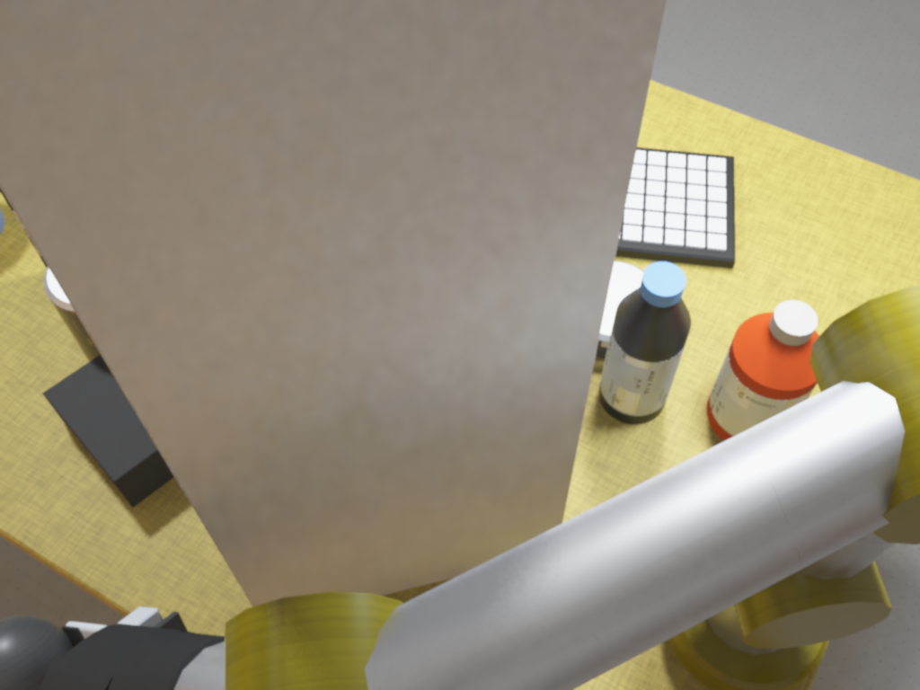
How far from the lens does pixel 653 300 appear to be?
67.9 centimetres

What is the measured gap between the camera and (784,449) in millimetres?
421

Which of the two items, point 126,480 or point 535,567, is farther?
point 126,480

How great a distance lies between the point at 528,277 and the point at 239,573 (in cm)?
31.2

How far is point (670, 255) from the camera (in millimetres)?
880

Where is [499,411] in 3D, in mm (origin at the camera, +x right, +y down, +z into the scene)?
(21, 36, 531)

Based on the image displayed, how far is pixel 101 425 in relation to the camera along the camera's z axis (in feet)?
2.46

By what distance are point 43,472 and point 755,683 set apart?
56.2cm

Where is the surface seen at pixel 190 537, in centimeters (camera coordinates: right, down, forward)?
(-20.8, 14.8, 75.2)

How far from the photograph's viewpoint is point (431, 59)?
0.32 metres

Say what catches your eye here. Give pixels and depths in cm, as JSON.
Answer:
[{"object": "box", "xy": [110, 429], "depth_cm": 74.9}]

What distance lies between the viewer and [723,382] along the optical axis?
0.75 m

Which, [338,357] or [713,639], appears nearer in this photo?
[338,357]

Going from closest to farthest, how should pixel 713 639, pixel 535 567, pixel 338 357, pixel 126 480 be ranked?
pixel 535 567 → pixel 338 357 → pixel 713 639 → pixel 126 480

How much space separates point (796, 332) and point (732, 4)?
162.0cm

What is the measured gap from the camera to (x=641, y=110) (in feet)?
1.19

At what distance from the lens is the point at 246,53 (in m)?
0.30

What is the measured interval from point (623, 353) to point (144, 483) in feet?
1.25
